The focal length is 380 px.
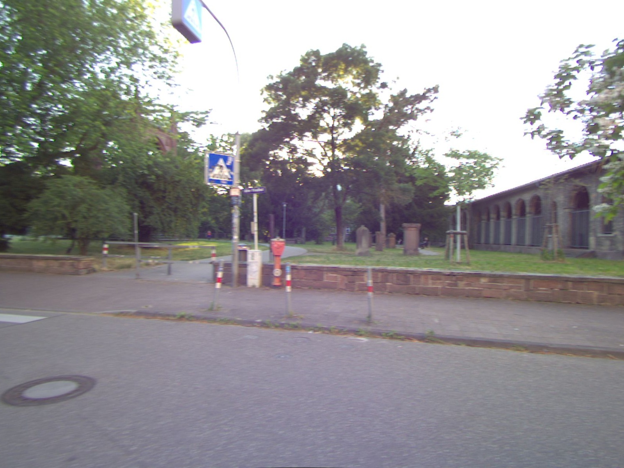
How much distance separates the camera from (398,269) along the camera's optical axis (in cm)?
947

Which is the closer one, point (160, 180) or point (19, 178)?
point (19, 178)

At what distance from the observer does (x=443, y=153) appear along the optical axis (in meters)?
14.1

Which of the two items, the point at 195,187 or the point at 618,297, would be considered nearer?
the point at 618,297

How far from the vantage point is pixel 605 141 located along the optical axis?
628 cm

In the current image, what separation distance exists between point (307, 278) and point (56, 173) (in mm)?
11658

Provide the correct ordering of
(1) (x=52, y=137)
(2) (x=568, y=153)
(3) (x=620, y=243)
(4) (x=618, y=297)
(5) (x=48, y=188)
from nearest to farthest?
1. (2) (x=568, y=153)
2. (4) (x=618, y=297)
3. (5) (x=48, y=188)
4. (1) (x=52, y=137)
5. (3) (x=620, y=243)

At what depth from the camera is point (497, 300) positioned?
8.41m

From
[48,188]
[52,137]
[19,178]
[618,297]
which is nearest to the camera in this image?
[618,297]

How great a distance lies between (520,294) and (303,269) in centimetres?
513

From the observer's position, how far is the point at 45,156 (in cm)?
1617

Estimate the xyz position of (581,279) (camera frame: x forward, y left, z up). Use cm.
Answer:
(866, -598, -98)

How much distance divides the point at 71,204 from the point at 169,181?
9.16 m

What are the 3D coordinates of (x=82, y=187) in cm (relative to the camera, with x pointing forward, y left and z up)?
(1304, 791, 152)

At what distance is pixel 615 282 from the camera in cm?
852

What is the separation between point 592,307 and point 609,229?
59.5ft

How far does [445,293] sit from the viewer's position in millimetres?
9141

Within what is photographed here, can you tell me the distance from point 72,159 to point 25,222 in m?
3.02

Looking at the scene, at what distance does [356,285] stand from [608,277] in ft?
18.0

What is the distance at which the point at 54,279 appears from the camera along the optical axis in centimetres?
1038

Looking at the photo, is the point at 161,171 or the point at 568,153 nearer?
the point at 568,153

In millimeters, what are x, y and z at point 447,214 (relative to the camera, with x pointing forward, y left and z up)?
(51617, -18063, 2495)

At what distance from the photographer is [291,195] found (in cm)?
5413
